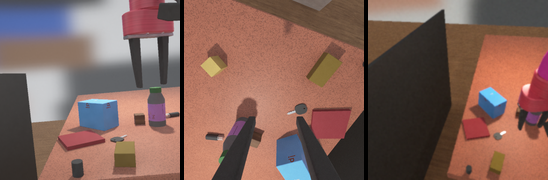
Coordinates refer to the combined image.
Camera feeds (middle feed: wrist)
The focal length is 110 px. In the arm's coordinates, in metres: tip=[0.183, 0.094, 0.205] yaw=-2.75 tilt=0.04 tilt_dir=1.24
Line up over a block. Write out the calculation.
Block: pixel (323, 69)
Spot straight below the gripper: (277, 86)
Offset right in the picture ≈ 0.087 m
Offset up in the picture ≈ 0.042 m
Picture right, in the arm's axes = (cos(yaw), sin(yaw)) = (cos(-2.75), sin(-2.75)) = (-0.924, -0.382)
Picture up, in the arm's axes = (-sin(yaw), cos(yaw)) = (0.382, -0.924)
Move = offset right × picture right + offset up × picture up = 0.087 × (-0.924, -0.382) + 0.042 × (0.382, -0.924) = (-0.064, -0.072) m
Goal = tip + move = (0.183, 0.094) + (-0.064, -0.072) = (0.119, 0.022) m
Length of the move = √((-0.064)² + (-0.072)²) = 0.096 m
Lined up to begin with (within 0.02 m)? 0.096 ≥ 0.02, so no
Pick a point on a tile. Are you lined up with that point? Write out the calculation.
Tile: pixel (330, 123)
Spot straight below the gripper: (277, 86)
Offset right in the picture ≈ 0.130 m
Offset up in the picture ≈ -0.093 m
Picture right, in the arm's axes = (cos(yaw), sin(yaw)) = (cos(-2.75), sin(-2.75)) = (-0.924, -0.382)
Picture up, in the arm's axes = (-sin(yaw), cos(yaw)) = (0.382, -0.924)
Move = offset right × picture right + offset up × picture up = 0.130 × (-0.924, -0.382) + (-0.093) × (0.382, -0.924) = (-0.156, 0.036) m
Goal = tip + move = (0.183, 0.094) + (-0.156, 0.036) = (0.027, 0.130) m
Length of the move = √((-0.156)² + 0.036²) = 0.160 m
Lined up (within 0.02 m)? 0.160 ≥ 0.02, so no
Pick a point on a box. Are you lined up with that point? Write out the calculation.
Box: pixel (291, 159)
Spot straight below the gripper: (277, 86)
Offset right in the picture ≈ 0.033 m
Offset up in the picture ≈ -0.147 m
Picture right, in the arm's axes = (cos(yaw), sin(yaw)) = (cos(-2.75), sin(-2.75)) = (-0.924, -0.382)
Picture up, in the arm's axes = (-sin(yaw), cos(yaw)) = (0.382, -0.924)
Move = offset right × picture right + offset up × picture up = 0.033 × (-0.924, -0.382) + (-0.147) × (0.382, -0.924) = (-0.087, 0.123) m
Goal = tip + move = (0.183, 0.094) + (-0.087, 0.123) = (0.096, 0.217) m
Length of the move = √((-0.087)² + 0.123²) = 0.151 m
Lined up (within 0.02 m)? 0.151 ≥ 0.02, so no
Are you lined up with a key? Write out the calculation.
Key: pixel (299, 109)
Spot straight below the gripper: (277, 86)
Offset right in the picture ≈ 0.054 m
Offset up in the picture ≈ -0.059 m
Picture right, in the arm's axes = (cos(yaw), sin(yaw)) = (cos(-2.75), sin(-2.75)) = (-0.924, -0.382)
Picture up, in the arm's axes = (-sin(yaw), cos(yaw)) = (0.382, -0.924)
Move = offset right × picture right + offset up × picture up = 0.054 × (-0.924, -0.382) + (-0.059) × (0.382, -0.924) = (-0.072, 0.034) m
Goal = tip + move = (0.183, 0.094) + (-0.072, 0.034) = (0.111, 0.128) m
Length of the move = √((-0.072)² + 0.034²) = 0.080 m
Lined up (within 0.02 m)? 0.080 ≥ 0.02, so no
